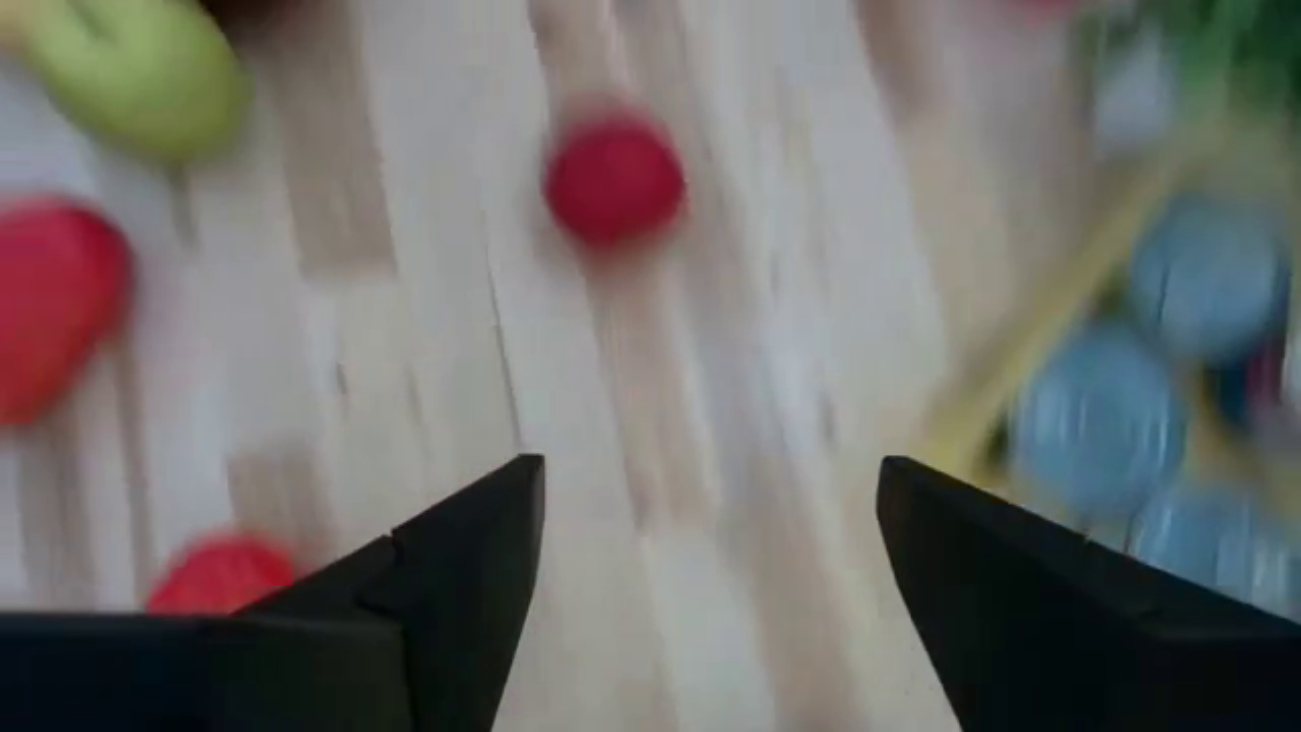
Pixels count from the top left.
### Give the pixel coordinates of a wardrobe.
No wardrobe in view, so I can't say.

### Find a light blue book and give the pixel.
There isn't a light blue book in this view.

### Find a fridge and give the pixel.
I don't see any fridge in this image.

